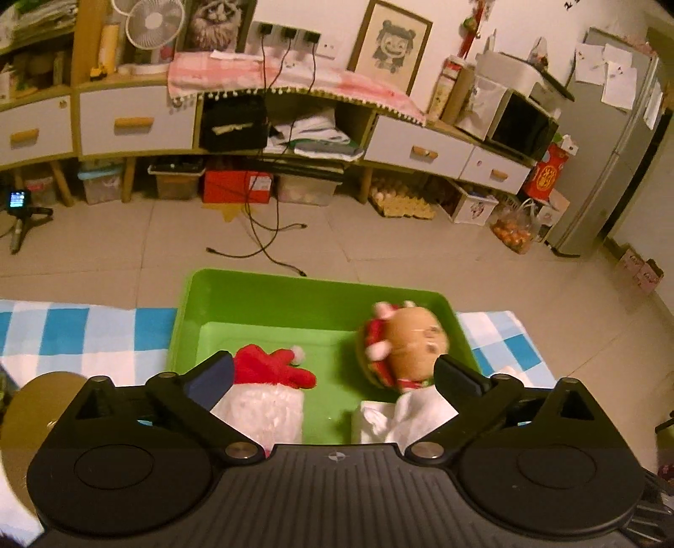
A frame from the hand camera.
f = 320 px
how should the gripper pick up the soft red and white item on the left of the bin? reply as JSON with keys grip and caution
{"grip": "close gently around the soft body", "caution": "avoid pulling on the red top or its pale tip"}

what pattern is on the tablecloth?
It has a blue and white checked pattern.

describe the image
A two-armed black gripper is over a table with a bin holding soft red, white and tan items, in a room with a long row of drawers, a fan, a microwave and a fridge.

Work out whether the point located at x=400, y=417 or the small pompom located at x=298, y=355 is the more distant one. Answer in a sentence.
The small pompom is more distant.

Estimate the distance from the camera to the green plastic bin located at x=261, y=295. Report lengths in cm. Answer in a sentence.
I'd estimate 27.2 cm.

